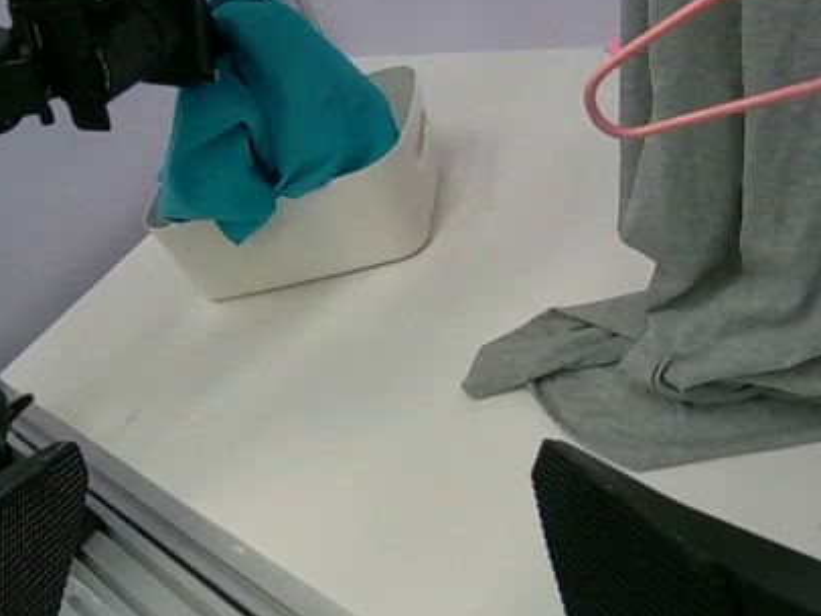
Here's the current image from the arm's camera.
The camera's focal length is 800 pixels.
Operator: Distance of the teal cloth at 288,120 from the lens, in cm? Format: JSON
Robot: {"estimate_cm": 69.1}
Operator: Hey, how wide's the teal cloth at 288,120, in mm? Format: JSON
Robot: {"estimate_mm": 189}
